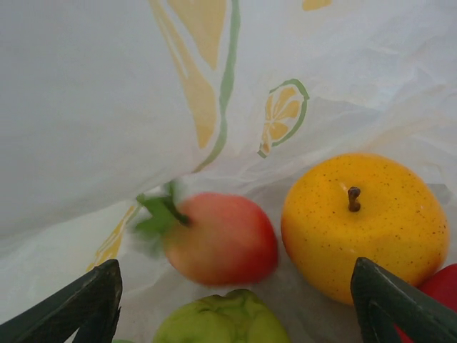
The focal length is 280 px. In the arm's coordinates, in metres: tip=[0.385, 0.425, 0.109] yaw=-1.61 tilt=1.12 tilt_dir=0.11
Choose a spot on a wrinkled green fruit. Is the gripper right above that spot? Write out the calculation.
Wrinkled green fruit: pixel (237, 317)
Going straight down, the gripper lands at: (271, 310)
Offset right in the image ≈ -0.016 m
Offset up in the image ≈ -0.005 m
Image right, in the arm's axes = (cos(yaw), sin(yaw)) = (cos(-1.61), sin(-1.61)) = (-0.039, -0.999)
Image up, in the arm's axes = (-sin(yaw), cos(yaw)) = (0.999, -0.039)
Move = offset right * image right + offset up * image up = -0.016 * (-0.039, -0.999) + (-0.005) * (0.999, -0.039) = (-0.004, 0.016) m
New position = tip + move = (0.385, 0.425) + (-0.004, 0.016) = (0.381, 0.441) m
Distance to move = sqrt((-0.004)^2 + 0.016^2) = 0.016 m
Lined up (within 0.02 m)? 0.016 < 0.02, so yes
